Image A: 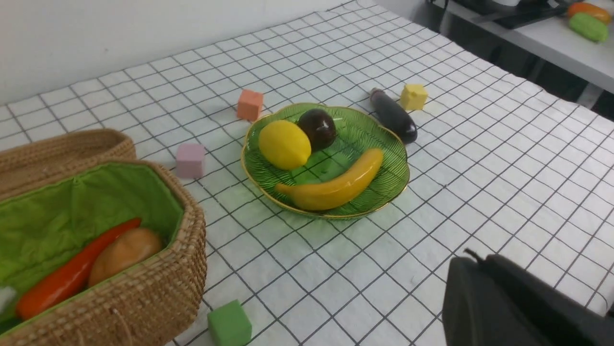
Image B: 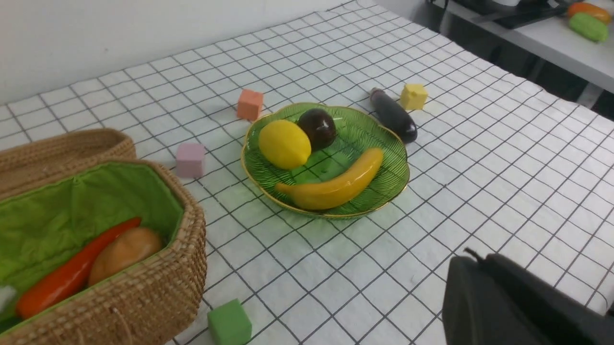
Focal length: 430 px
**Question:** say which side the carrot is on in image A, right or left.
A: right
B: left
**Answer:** B

